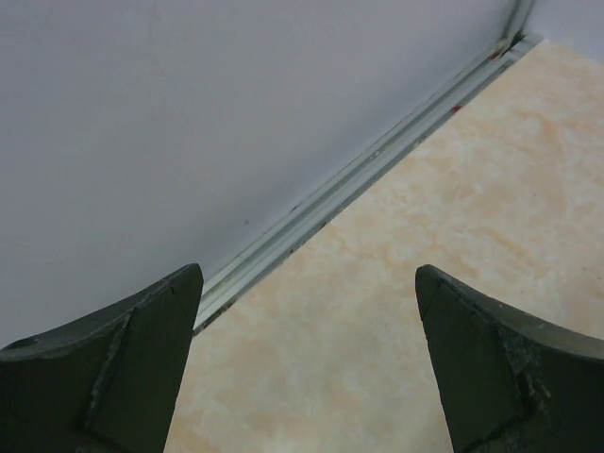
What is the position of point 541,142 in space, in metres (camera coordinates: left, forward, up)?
(-0.282, 0.440, 0.101)

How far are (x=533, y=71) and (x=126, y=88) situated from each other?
52.0 cm

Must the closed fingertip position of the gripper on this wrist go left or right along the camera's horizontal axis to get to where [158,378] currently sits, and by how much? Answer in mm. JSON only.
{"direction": "left", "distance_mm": 44}

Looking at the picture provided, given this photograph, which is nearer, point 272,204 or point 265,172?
point 265,172

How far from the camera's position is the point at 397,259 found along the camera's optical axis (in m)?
0.38

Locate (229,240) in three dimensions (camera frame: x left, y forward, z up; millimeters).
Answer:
(87, 419, -15)

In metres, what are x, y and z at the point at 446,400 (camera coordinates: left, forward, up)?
(-0.045, 0.117, -0.055)

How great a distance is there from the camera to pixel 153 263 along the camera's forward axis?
0.36 meters

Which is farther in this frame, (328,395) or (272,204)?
(272,204)

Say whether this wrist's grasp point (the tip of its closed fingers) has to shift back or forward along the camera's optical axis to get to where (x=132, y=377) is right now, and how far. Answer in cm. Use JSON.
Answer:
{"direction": "back", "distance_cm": 5.7}

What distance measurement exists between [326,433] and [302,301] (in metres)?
0.12

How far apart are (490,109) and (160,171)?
16.16 inches

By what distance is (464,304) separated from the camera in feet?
0.34

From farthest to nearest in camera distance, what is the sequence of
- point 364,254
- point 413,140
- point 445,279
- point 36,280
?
point 413,140
point 364,254
point 36,280
point 445,279

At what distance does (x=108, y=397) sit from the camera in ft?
0.27

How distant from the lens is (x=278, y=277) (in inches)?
15.03

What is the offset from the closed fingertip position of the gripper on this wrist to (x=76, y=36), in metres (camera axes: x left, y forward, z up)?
(0.126, 0.048, 0.123)

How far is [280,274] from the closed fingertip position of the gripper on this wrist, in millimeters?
238

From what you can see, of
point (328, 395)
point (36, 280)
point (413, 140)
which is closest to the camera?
point (36, 280)

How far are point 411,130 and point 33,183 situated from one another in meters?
0.42

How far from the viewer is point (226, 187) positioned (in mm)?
362

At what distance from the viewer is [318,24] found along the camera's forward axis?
0.31 metres

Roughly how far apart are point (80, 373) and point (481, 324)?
0.298ft

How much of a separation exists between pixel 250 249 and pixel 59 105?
24.8 centimetres

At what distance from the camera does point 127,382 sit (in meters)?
0.09

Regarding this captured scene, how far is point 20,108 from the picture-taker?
0.20 m

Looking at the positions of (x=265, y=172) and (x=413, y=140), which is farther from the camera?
(x=413, y=140)
